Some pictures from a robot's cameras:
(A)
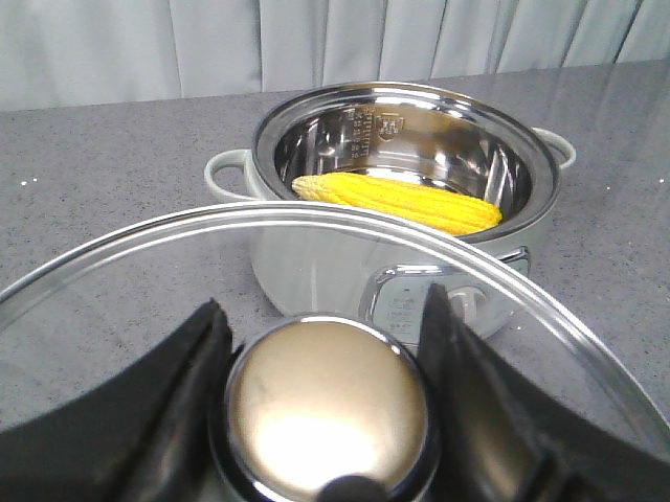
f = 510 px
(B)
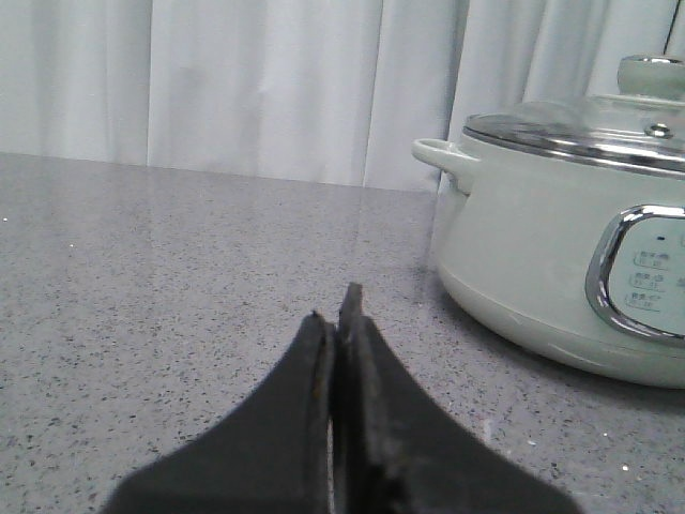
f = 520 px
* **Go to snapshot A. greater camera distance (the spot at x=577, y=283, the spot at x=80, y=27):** spot at x=80, y=27
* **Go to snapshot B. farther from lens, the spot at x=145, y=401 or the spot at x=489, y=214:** spot at x=489, y=214
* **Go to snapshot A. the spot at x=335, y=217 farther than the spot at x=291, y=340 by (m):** 0.09
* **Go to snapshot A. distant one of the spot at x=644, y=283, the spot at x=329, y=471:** spot at x=644, y=283
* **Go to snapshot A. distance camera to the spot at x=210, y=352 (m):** 0.10
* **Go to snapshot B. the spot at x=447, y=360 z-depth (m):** 0.33
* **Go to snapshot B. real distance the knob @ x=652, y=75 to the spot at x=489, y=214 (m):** 0.14
